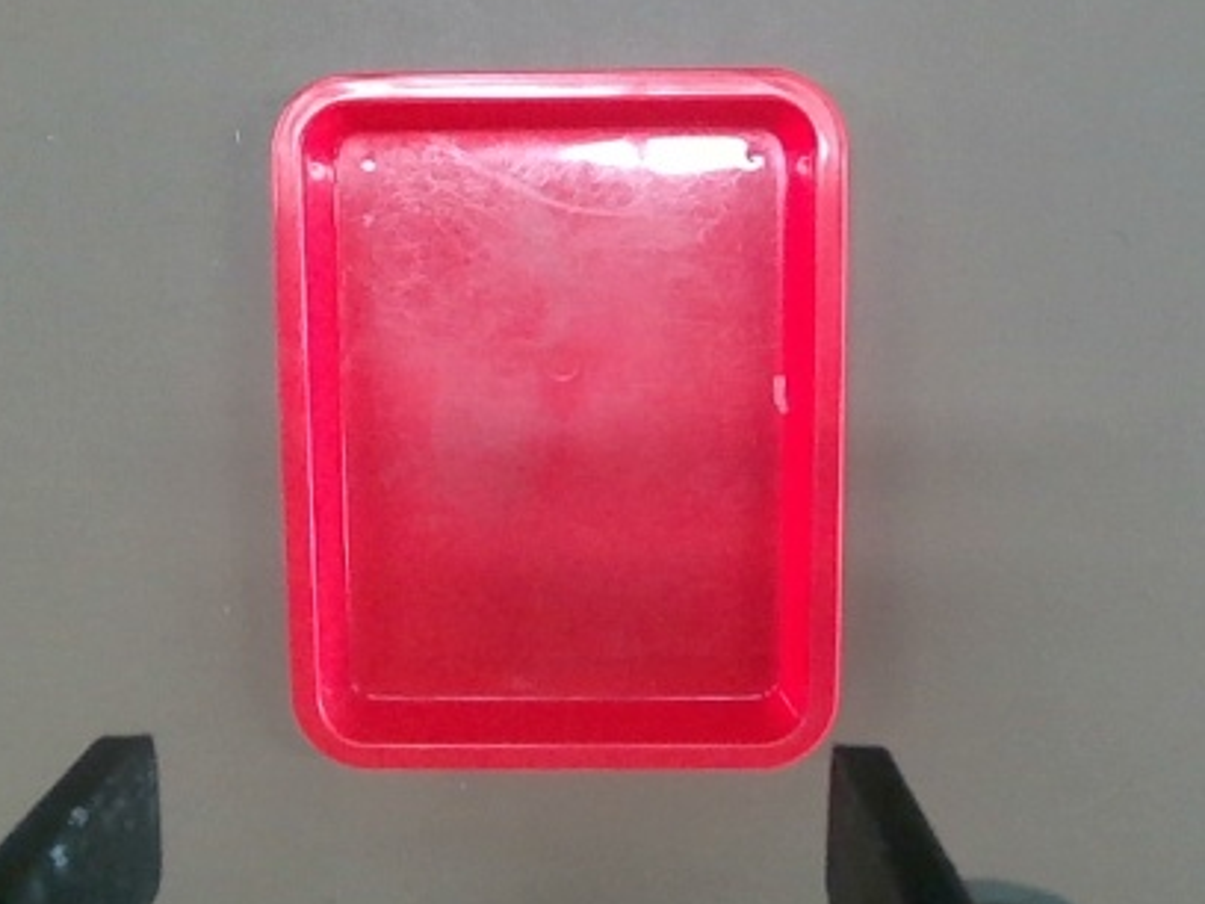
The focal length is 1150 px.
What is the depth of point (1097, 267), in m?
0.56
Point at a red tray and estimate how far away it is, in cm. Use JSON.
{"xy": [562, 282], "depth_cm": 56.1}
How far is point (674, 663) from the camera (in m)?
0.58
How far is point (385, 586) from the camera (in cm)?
57.6
